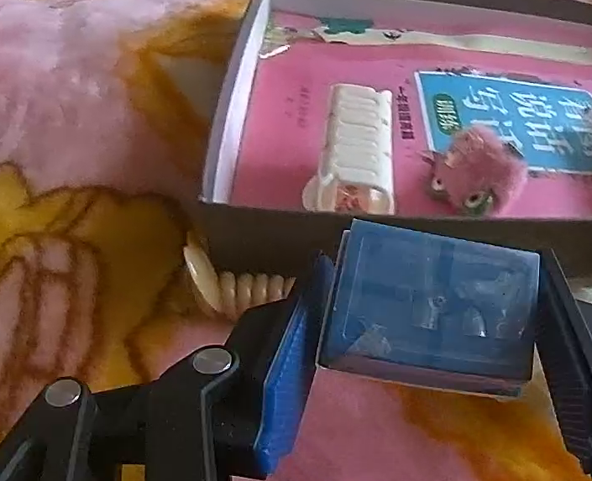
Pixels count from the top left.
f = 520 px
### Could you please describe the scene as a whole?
A gripper is positioned over a soft, colourful fabric, with an item between its jaws. Behind it is a shallow open container holding a printed cover with Chinese characters, a ribbed white object and a fluffy ornament. A cream-coloured coiled object lies just outside the container.

### For this image, determine the depth of the surface at [571, 311].
about 8.6 centimetres

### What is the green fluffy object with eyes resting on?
It is pink, and rests on a printed cover.

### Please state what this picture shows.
The picture shows a black gripper with its jaws around a small item, in front of an open box on a patterned fabric surface.

